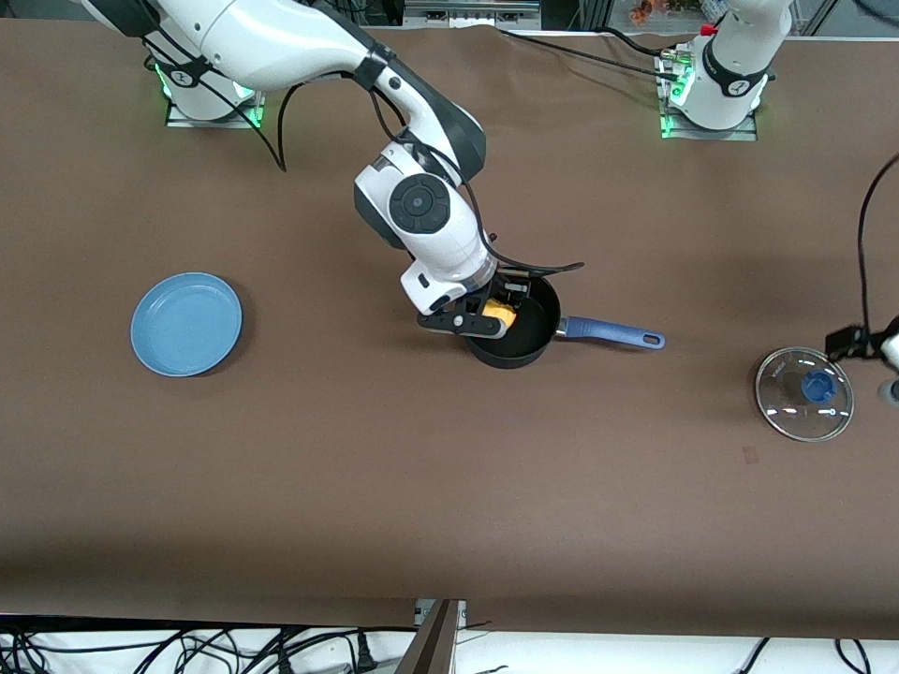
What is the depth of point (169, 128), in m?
1.252
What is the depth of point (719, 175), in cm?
121.7
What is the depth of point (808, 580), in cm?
97.9
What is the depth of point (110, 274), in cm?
115.0
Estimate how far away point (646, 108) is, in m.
1.271
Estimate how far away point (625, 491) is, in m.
1.023
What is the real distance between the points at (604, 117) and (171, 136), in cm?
88.8
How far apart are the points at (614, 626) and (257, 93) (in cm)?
121.7
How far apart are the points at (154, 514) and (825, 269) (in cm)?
127.7
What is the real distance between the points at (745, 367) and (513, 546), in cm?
52.1
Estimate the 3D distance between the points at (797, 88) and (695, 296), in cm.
54.5
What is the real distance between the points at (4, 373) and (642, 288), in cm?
116.8
